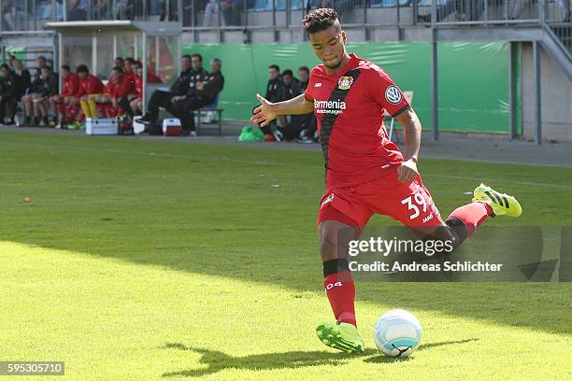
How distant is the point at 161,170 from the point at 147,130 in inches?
440

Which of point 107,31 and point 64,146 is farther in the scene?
point 107,31

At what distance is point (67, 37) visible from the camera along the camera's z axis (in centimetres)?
3928

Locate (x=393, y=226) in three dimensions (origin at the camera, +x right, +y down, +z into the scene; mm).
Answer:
(1135, 378, 14391)

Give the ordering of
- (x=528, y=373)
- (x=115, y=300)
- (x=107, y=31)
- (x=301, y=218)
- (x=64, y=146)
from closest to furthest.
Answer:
(x=528, y=373), (x=115, y=300), (x=301, y=218), (x=64, y=146), (x=107, y=31)

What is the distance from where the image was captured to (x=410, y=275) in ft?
33.9

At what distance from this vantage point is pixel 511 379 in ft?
22.5

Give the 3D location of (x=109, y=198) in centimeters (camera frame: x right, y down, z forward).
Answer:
(-230, 10, 1788)

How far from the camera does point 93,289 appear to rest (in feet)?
33.2

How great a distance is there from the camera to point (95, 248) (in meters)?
12.6

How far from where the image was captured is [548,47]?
26938mm

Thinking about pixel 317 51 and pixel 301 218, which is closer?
pixel 317 51

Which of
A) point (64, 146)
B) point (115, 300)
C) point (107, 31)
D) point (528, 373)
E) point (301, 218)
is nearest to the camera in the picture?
point (528, 373)

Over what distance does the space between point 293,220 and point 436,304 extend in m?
5.73

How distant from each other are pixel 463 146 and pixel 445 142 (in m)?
1.29

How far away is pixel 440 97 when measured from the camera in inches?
1222

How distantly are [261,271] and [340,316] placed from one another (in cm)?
337

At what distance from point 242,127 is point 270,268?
83.4 feet

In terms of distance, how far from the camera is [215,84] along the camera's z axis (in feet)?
106

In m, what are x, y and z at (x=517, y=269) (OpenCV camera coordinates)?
(1.90, 0.65, 11.22)

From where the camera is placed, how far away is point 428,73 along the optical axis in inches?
1224

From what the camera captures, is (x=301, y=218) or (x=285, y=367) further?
(x=301, y=218)

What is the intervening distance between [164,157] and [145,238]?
40.2 ft
